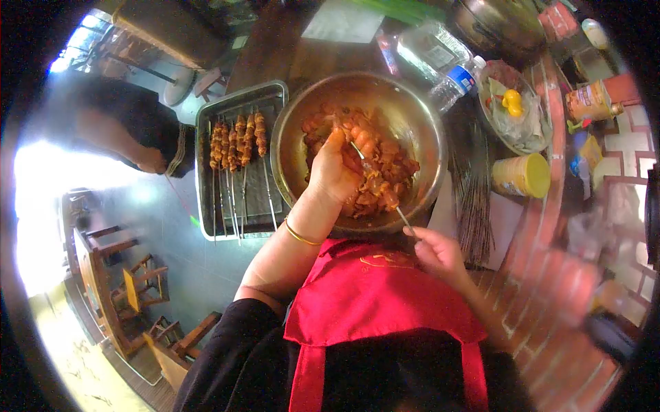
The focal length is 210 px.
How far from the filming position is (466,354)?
0.16 meters

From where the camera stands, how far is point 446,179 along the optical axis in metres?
0.47

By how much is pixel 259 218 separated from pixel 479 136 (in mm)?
638

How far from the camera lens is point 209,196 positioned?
0.50m

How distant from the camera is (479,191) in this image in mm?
469

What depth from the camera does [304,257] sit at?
1.009 ft

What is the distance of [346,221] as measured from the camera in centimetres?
46.3

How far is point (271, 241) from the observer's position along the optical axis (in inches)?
12.46

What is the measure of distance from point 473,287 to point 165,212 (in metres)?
2.00

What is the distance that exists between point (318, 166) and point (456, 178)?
364mm

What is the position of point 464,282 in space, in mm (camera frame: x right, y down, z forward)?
(195, 104, 280)

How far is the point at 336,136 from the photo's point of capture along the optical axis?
31.6cm

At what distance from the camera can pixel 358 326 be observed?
17.8 centimetres

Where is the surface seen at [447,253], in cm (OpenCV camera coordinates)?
(16.0, 5.6, 28.5)

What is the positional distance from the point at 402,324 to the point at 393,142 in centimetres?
41.4

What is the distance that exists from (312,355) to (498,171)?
0.55 m

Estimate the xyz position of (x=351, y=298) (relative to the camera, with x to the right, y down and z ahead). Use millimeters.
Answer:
(12, 89, 218)
